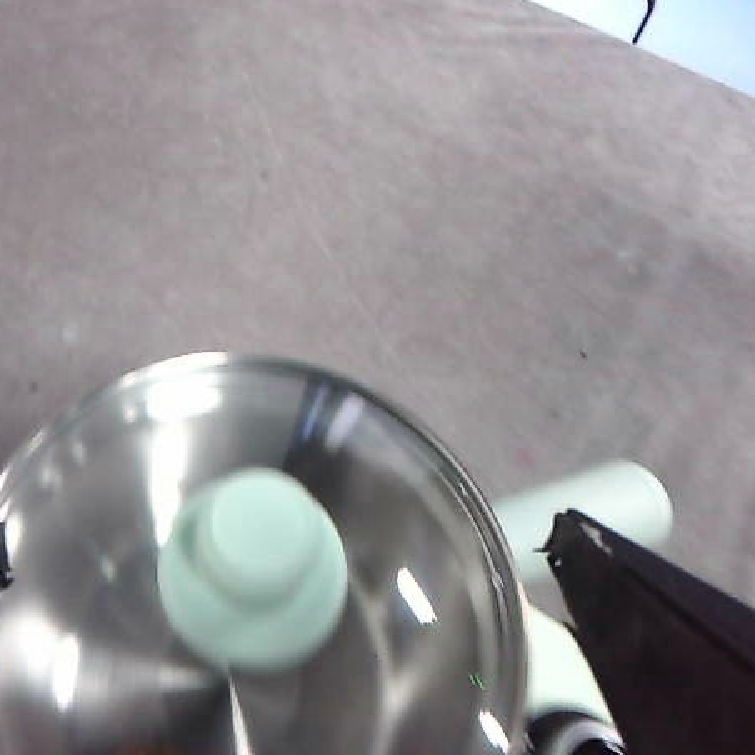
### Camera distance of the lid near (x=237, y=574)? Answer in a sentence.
Along the camera's viewing axis, the lid near (x=237, y=574) is 18.1 cm out.

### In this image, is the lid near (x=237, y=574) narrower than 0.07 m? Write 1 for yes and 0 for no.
1

